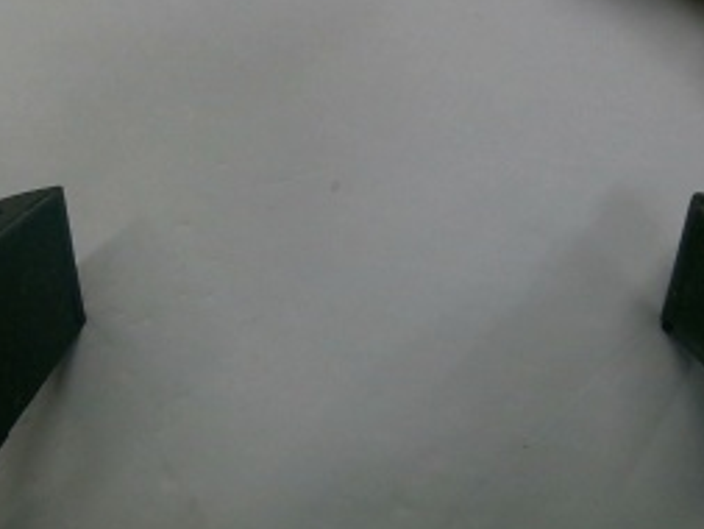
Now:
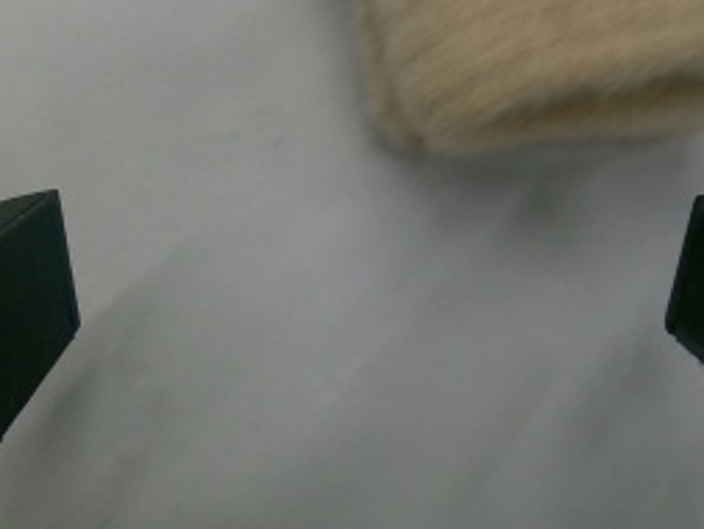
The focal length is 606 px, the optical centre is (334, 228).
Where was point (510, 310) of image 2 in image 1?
[625, 402]
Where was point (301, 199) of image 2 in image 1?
[362, 254]
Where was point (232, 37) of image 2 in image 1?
[279, 55]
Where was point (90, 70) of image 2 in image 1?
[114, 97]
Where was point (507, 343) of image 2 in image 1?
[623, 446]
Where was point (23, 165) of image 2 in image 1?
hidden
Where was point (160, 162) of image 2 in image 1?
[193, 208]
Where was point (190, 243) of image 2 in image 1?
[228, 310]
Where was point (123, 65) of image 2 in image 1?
[152, 90]
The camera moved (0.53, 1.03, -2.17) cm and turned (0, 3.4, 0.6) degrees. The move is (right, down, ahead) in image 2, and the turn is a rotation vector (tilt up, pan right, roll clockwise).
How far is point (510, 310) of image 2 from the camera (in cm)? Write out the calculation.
In image 1: (625, 402)
Lens distortion: small
With the camera's turn undone = (625, 402) rotated by (0, -3.4, -0.6) degrees = (584, 395)
Shift in y = 395 - 310 = 85 px
Pixels from centre = 395 - 228 = 167 px
Depth = (focal length × move down - pixels from centre × move ahead) / shift = (606 × 1.03 - 167 × (-2.17)) / 85 = (624.18 - (-362.39)) / 85 = 986.57 / 85 = 11.6 cm
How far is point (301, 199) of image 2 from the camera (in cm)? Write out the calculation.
In image 1: (362, 254)
Lens distortion: small
With the camera's turn undone = (362, 254) rotated by (0, -3.4, -0.6) degrees = (326, 254)
Shift in y = 254 - 199 = 55 px
Pixels from centre = 254 - 228 = 26 px
Depth = (focal length × move down - pixels from centre × move ahead) / shift = (606 × 1.03 - 26 × (-2.17)) / 55 = (624.18 - (-56.42)) / 55 = 680.6 / 55 = 12.4 cm
